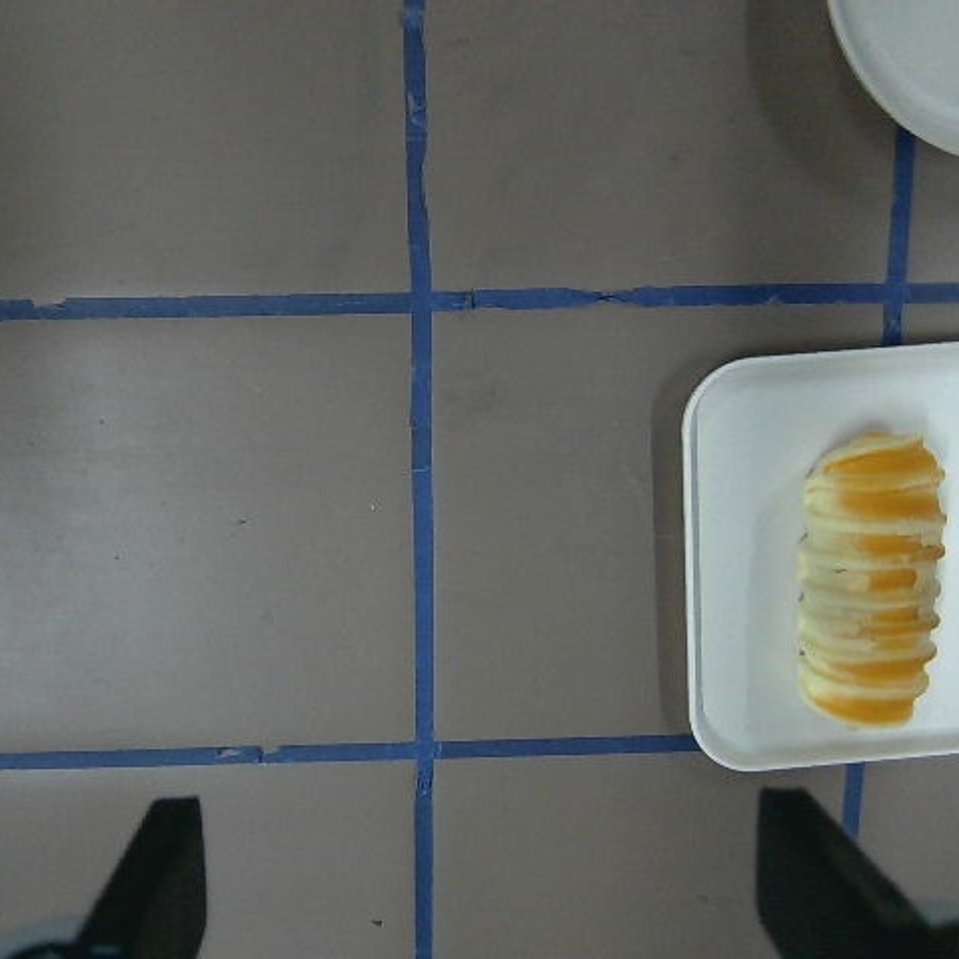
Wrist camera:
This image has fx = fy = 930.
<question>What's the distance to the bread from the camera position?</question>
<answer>44.6 cm</answer>
